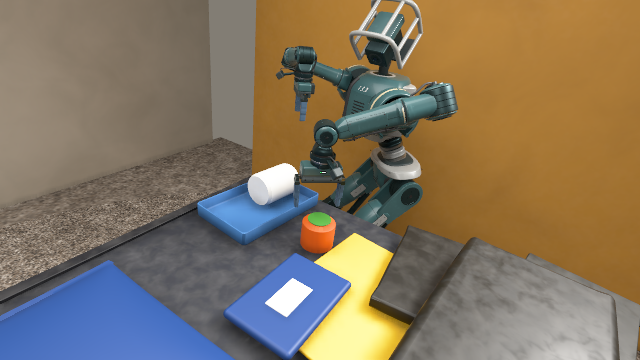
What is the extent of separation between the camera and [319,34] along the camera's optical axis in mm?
2138

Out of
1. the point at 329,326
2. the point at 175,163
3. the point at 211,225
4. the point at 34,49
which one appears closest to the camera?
the point at 329,326

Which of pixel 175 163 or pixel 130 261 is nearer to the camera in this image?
pixel 130 261

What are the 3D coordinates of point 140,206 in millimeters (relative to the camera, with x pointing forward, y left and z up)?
(2378, 1223, -181)

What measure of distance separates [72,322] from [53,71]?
2134 mm

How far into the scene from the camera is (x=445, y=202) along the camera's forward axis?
2.06 metres

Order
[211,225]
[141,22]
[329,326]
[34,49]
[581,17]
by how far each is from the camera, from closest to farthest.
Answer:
[329,326] → [211,225] → [581,17] → [34,49] → [141,22]

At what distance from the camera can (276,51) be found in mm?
2352

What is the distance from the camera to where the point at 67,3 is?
2.12 metres

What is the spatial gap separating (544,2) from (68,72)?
268.9 cm

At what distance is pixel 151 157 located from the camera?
296.6 cm

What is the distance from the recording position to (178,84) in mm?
2947

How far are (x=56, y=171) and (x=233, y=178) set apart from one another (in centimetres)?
119.3

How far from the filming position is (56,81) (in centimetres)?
220.4

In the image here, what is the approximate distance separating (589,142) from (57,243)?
9.133 feet

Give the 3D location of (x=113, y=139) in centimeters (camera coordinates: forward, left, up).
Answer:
(263.7, 156.0, 30.6)

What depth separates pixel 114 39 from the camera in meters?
2.41

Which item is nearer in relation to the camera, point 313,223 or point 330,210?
point 313,223

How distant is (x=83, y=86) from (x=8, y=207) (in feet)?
2.95

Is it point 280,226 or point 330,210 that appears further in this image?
point 330,210

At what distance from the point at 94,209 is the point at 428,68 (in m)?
2.24

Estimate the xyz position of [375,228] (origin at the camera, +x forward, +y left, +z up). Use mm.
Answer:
(1136, -181, -158)

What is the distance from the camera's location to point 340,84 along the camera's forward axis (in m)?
1.55
